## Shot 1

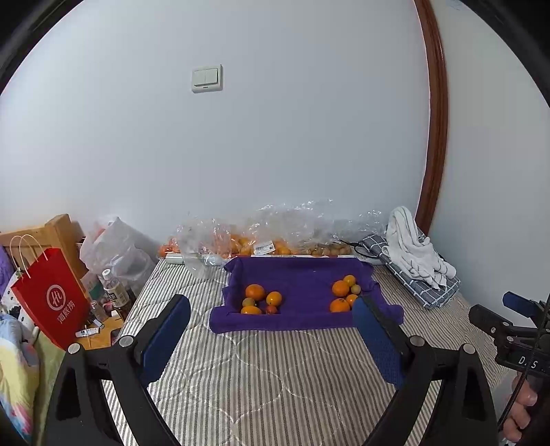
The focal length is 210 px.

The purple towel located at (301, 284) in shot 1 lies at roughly 50.2 centimetres from the camera.
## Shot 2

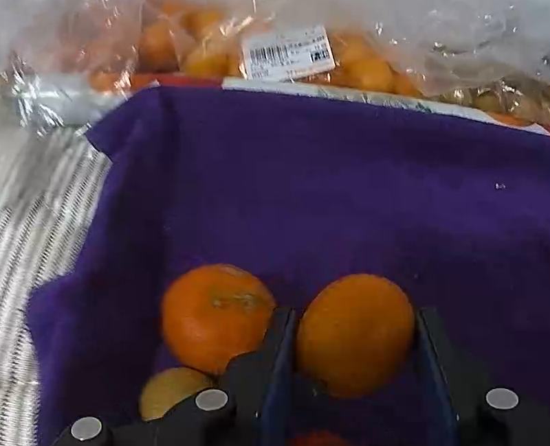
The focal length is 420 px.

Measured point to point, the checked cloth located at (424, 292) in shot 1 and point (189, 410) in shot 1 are 56.1 centimetres apart.
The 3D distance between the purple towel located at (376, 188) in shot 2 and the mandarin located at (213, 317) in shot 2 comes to 12.1 centimetres.
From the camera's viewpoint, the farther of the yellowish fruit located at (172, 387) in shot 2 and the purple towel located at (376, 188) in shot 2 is the purple towel.
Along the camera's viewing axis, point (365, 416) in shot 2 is 14.2 centimetres out.
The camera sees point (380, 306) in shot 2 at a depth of 10.5 centimetres.
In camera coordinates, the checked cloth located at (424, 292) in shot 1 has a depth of 42.4 centimetres.
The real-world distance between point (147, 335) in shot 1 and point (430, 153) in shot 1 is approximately 90.9 centimetres.
